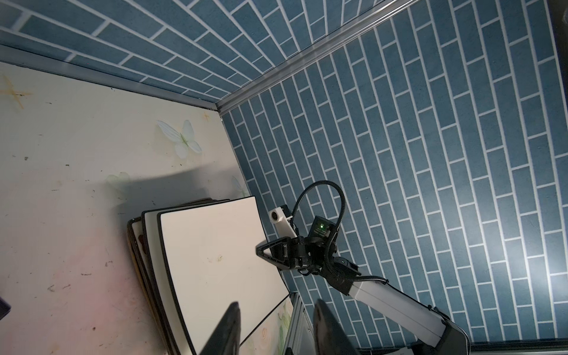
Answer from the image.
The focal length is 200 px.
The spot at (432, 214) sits 61.0 cm from the camera.
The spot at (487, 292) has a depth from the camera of 61.3 cm.
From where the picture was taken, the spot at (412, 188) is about 60.8 cm away.
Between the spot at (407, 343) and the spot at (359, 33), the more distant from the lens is the spot at (407, 343).
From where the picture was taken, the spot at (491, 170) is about 54.4 cm away.
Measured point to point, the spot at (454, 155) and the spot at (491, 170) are 9.7 cm apart.
